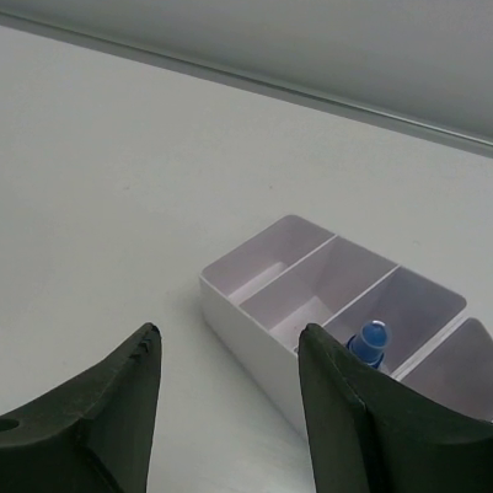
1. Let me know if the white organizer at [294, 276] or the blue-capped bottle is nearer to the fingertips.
The blue-capped bottle.
